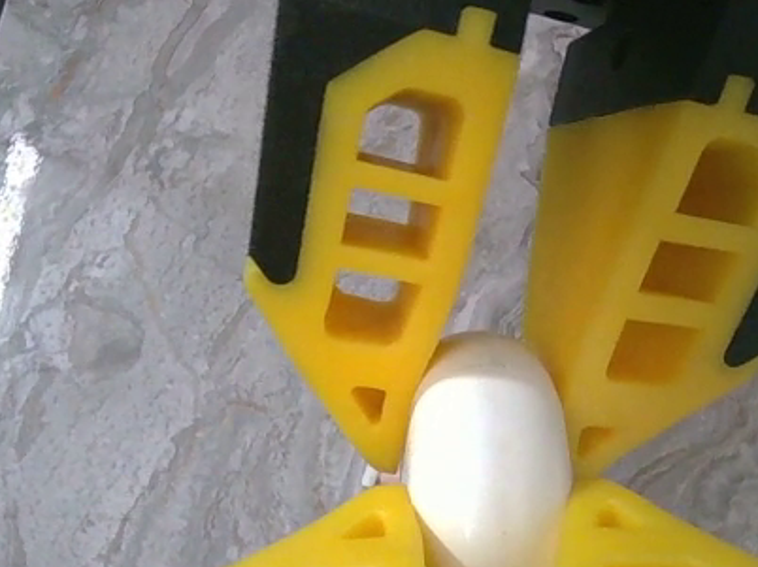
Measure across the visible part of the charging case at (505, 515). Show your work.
Actual span ≈ 1.6 cm
Opposite edges: (419, 515), (560, 515)
Span in pixels = 560 - 419 = 141 px
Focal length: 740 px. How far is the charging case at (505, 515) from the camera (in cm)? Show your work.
Distance from the camera = focal length · actual span / span in pixels = 740 · 1.6 / 141 = 8.4 cm
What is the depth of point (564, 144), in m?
0.122
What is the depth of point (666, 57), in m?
0.090
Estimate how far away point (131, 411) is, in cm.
30.2
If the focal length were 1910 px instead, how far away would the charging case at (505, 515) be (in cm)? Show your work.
Distance from the camera = focal length · actual span / span in pixels = 1910 · 1.6 / 141 = 21.7 cm
